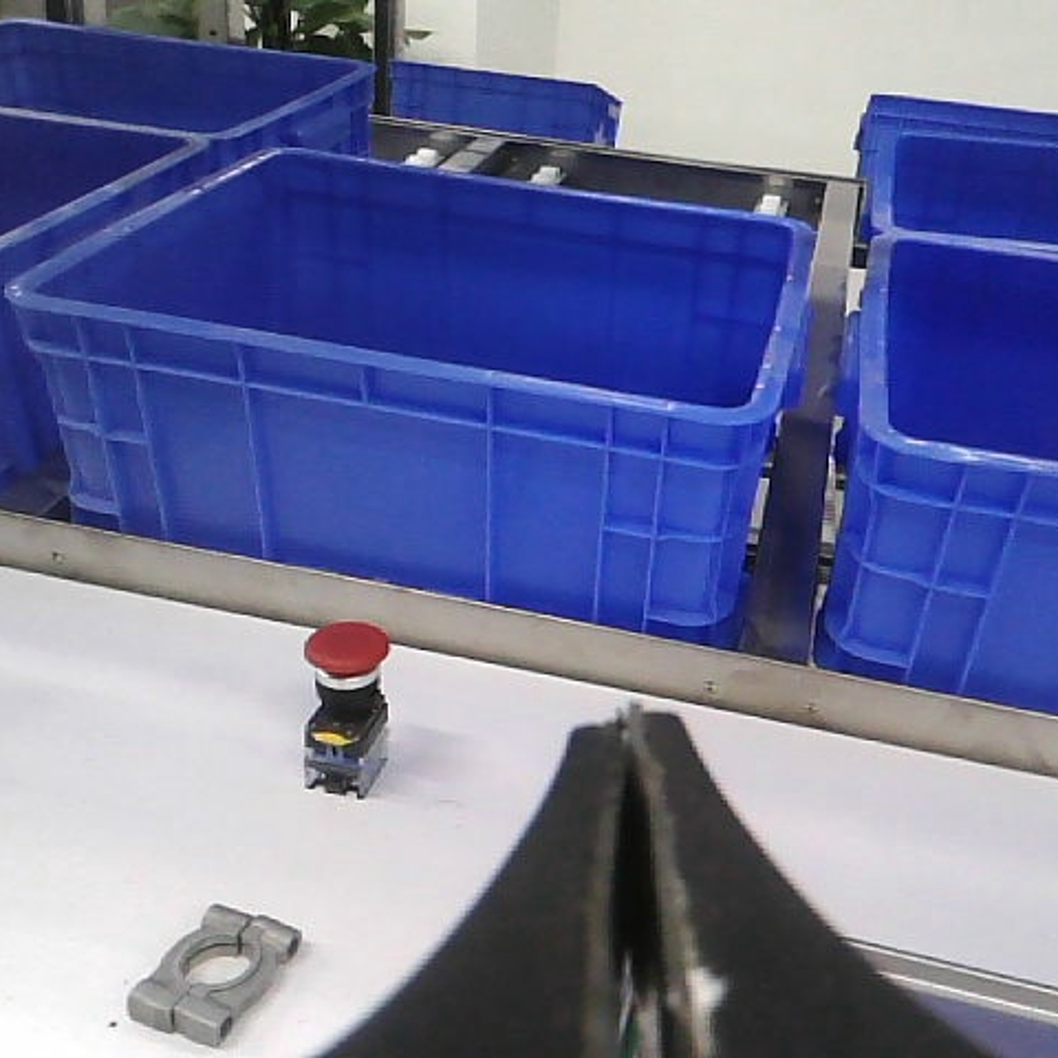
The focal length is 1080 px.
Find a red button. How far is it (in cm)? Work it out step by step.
Pixel: (347, 649)
Edge pixels: (305, 650), (389, 650)
Apparent size = 389 − 305 = 84 px
Physical size ≈ 3.7 cm
Depth = focal length × physical size / apparent size = 1080 × 3.7 / 84 = 47.6 cm
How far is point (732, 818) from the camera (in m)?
0.091
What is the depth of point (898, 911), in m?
0.483
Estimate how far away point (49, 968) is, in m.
0.416
